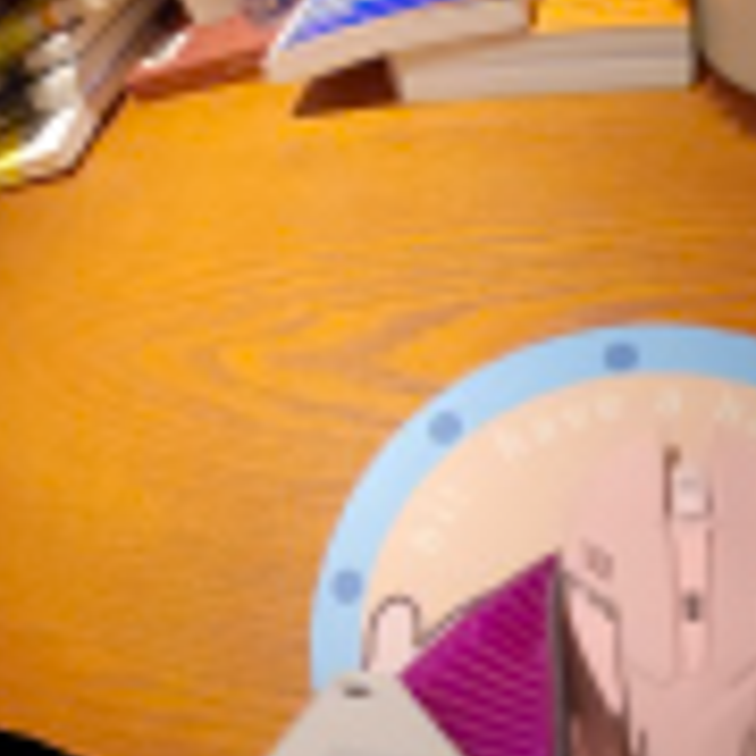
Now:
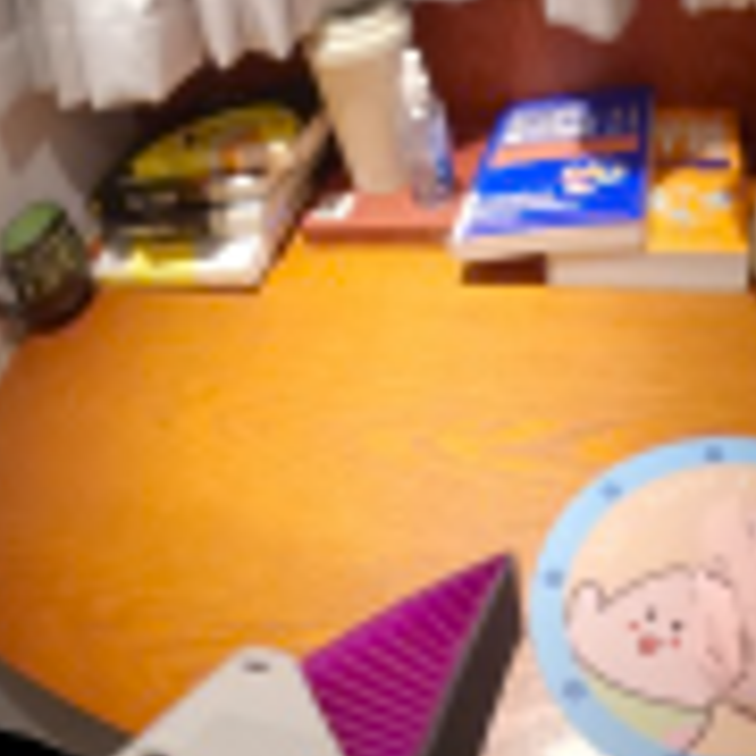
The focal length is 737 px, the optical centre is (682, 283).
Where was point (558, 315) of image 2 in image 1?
[407, 145]
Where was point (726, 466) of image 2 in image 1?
[641, 378]
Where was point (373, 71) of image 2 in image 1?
out of view
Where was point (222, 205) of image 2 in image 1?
[41, 75]
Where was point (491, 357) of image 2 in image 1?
[308, 216]
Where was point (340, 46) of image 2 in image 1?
out of view
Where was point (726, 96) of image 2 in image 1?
out of view
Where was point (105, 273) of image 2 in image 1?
out of view
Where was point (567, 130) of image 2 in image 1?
out of view
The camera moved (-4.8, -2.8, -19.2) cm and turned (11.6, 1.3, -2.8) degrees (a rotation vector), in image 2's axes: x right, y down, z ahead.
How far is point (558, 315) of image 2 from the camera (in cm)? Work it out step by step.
In image 1: (407, 145)
Lens distortion: too large to triangulate
Estimated depth: about 52.9 cm
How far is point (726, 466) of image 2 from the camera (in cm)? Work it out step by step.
In image 1: (641, 378)
Lens distortion: small
Without the rotation = (641, 378) rotated by (-11.6, -1.3, 2.8) degrees = (613, 534)
Shift in x = 613 - 726 = -113 px
Pixels from centre = 613 - 682 = -69 px
Depth = (focal length * move right - pixels from centre * move ahead) / shift = (737 * (-4.8) - (-69) * (-19.2)) / (-113) = (-3537.6 - 1324.8) / (-113) = -4862.4 / (-113) = 43.0 cm
